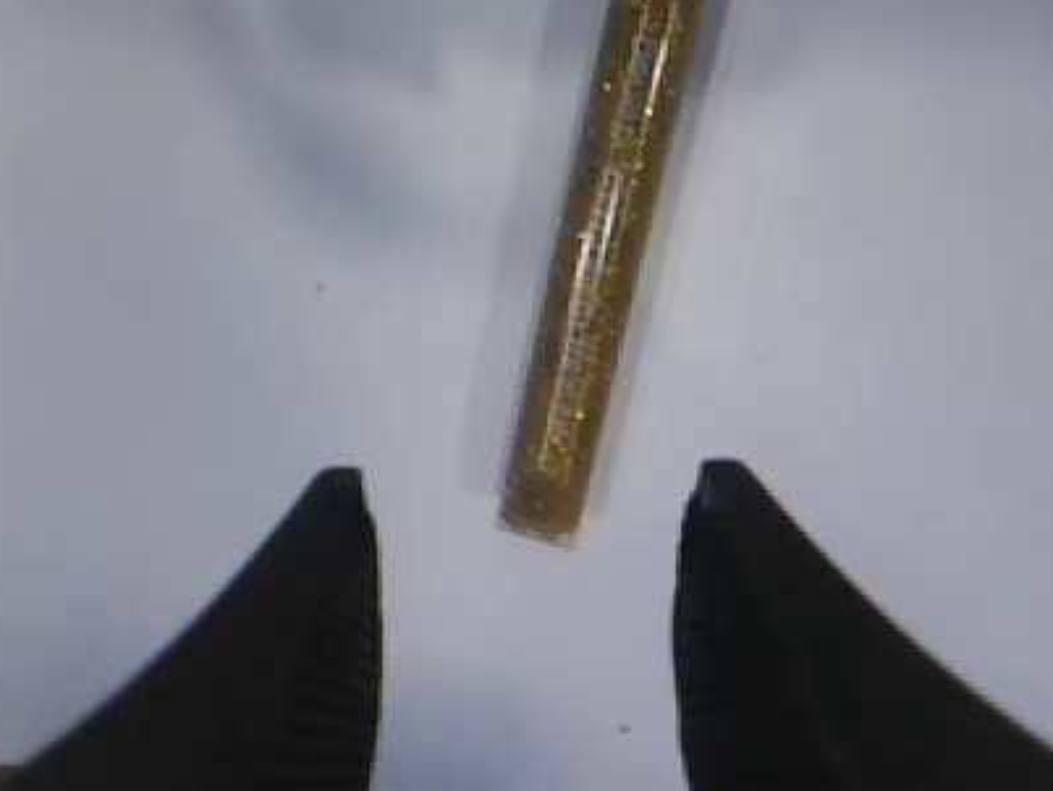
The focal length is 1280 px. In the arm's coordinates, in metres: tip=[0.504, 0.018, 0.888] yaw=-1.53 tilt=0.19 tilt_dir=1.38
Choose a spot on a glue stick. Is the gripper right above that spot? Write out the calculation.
Glue stick: at (614, 208)
Going straight down, the gripper lands at: (606, 197)
Gap right in the image ≈ 0.001 m
Gap up in the image ≈ -0.002 m
Image right, in the arm's axes = (cos(yaw), sin(yaw)) = (cos(-1.53), sin(-1.53)) = (0.041, -0.999)
Image up, in the arm's axes = (-sin(yaw), cos(yaw)) = (0.999, 0.041)
Move = gap right × image right + gap up × image up = 0.001 × (0.041, -0.999) + (-0.002) × (0.999, 0.041) = (-0.002, -0.001) m
Goal = tip + move = (0.504, 0.018) + (-0.002, -0.001) = (0.502, 0.017) m
Length of the move = √((-0.002)² + (-0.001)²) = 0.002 m
Lined up (within 0.02 m)? 0.002 < 0.02, so yes
